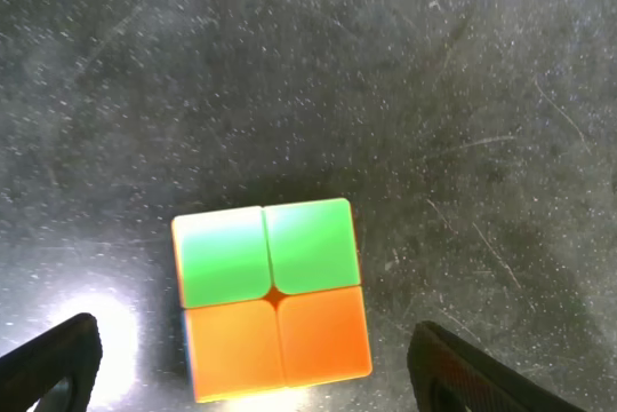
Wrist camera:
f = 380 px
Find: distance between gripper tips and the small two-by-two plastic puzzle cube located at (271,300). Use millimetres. Around 8 mm to the small two-by-two plastic puzzle cube located at (271,300).
